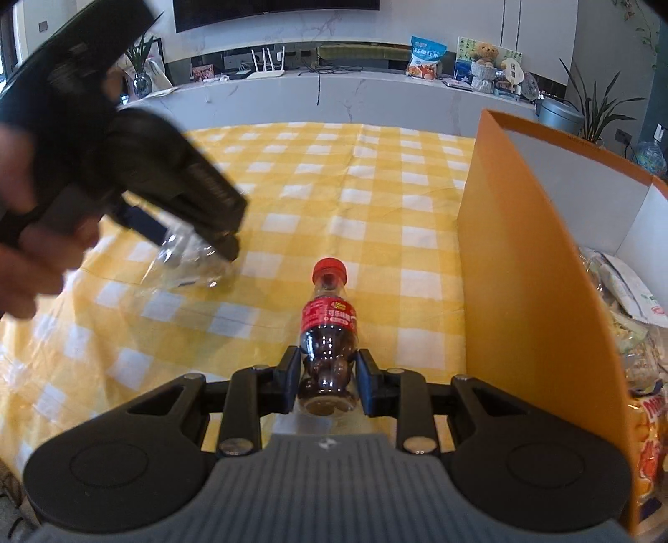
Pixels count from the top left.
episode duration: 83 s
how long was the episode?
The episode lasted 83 s.
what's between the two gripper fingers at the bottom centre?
It's a small bottle of dark soda with a red cap.
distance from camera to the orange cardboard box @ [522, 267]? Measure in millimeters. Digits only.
114
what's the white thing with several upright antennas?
a wifi router
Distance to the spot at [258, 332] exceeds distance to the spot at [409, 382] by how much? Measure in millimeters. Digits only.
106
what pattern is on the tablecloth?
It has a yellow and white checked pattern.
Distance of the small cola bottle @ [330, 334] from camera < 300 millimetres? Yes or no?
Yes
